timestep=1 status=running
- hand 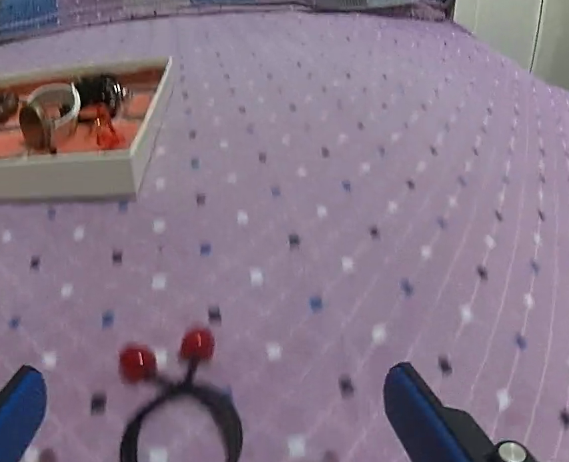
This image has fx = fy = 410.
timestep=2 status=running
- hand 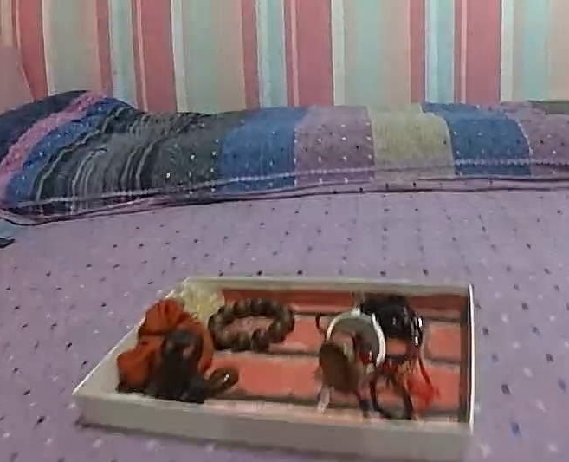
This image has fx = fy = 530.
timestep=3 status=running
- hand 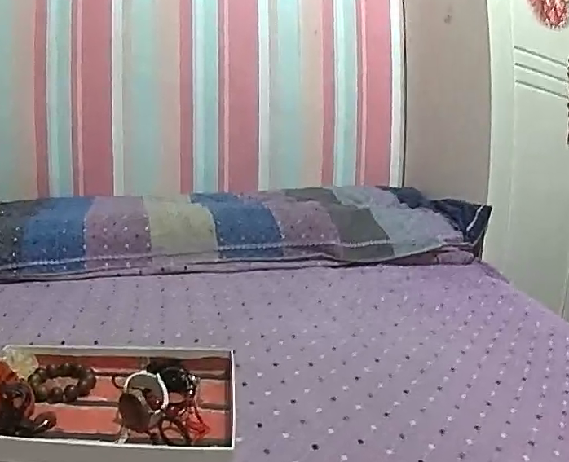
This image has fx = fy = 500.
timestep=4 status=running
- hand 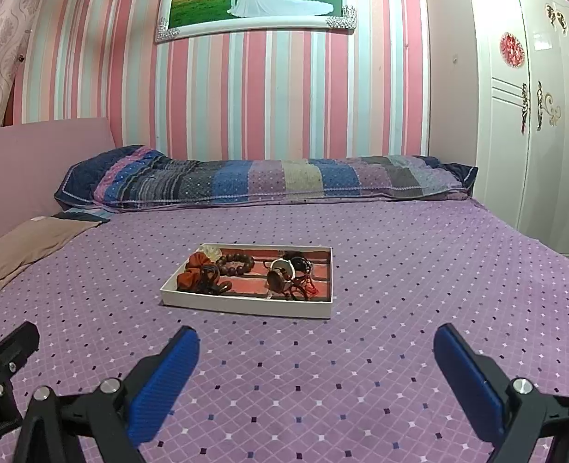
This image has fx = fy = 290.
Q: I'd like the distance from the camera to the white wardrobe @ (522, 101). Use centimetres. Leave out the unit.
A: 105.1
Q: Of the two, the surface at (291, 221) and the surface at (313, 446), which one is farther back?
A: surface at (291, 221)
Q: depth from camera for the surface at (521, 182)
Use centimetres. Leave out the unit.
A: 121.3
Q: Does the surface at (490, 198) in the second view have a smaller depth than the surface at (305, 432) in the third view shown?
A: No
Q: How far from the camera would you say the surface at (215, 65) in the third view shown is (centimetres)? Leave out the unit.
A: 181.9
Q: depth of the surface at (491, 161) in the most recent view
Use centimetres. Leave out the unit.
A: 119.5
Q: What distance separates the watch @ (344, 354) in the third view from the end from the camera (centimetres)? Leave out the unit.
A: 43.0
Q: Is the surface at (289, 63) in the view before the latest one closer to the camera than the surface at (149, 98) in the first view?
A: No
